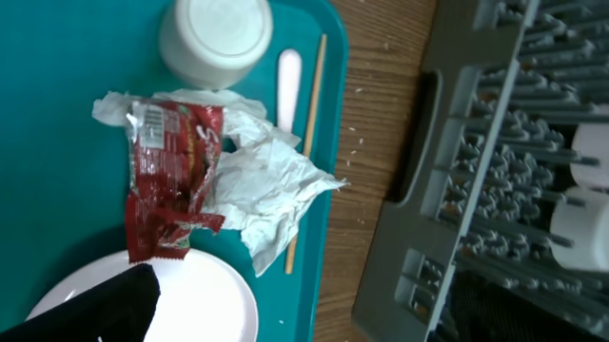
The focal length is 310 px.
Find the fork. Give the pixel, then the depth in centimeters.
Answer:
(288, 81), 28.6 centimeters

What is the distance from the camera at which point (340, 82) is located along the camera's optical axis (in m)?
0.29

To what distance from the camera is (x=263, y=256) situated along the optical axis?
0.30 meters

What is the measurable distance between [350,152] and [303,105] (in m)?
0.07

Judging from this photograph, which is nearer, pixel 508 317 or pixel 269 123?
pixel 508 317

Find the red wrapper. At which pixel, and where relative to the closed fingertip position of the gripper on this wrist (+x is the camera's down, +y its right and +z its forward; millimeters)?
(171,176), offset (-31, -97, 130)

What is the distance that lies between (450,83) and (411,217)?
0.14m

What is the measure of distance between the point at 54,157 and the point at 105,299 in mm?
215

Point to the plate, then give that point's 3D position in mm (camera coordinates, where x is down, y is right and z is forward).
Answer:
(206,294), at (114, -93, 285)

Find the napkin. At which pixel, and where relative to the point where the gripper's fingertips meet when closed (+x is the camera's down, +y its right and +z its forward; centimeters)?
[262,185], offset (-2.2, -3.8, 17.5)

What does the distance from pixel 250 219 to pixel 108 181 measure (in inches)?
4.67

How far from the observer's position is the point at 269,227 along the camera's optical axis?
295 millimetres

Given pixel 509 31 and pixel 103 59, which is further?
pixel 509 31

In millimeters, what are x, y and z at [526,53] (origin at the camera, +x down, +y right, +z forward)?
(-138, 258, 357)

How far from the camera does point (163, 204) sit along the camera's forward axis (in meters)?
0.23

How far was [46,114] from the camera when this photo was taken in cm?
22.1

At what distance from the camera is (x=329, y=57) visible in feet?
0.96

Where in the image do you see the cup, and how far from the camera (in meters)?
(218, 38), 0.179 meters

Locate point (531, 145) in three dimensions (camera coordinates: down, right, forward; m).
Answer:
(-0.036, 0.307, 0.417)

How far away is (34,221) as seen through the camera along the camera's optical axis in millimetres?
231

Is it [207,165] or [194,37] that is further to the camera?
[207,165]

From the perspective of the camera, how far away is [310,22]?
281mm
